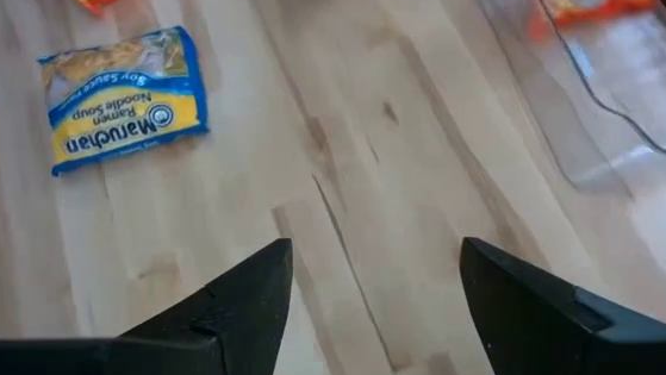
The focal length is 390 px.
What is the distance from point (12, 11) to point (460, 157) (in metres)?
0.482

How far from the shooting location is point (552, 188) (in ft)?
1.015

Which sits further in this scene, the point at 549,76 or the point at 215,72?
the point at 215,72

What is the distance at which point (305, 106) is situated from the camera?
0.353 meters

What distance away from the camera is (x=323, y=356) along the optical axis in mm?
290

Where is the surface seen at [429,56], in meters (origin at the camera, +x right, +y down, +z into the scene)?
(0.089, -0.121, 0.356)

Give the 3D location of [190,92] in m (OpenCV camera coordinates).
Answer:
(-0.125, -0.083, 0.347)

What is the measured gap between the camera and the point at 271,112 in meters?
0.355

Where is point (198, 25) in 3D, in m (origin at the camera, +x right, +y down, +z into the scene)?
(-0.133, -0.161, 0.392)

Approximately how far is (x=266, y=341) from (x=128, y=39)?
408mm

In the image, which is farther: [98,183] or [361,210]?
[98,183]

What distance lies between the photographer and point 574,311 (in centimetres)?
6.3

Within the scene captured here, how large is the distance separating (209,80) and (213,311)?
0.342 metres

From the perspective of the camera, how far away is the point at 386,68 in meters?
0.356

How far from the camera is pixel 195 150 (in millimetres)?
351

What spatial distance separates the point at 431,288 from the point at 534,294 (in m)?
0.237

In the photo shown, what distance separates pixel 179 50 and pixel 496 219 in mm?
315

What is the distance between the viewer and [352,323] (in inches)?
11.62

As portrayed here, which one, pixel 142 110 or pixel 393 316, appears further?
pixel 142 110

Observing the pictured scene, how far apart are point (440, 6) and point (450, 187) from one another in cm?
18.2

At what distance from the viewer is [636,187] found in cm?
30.2
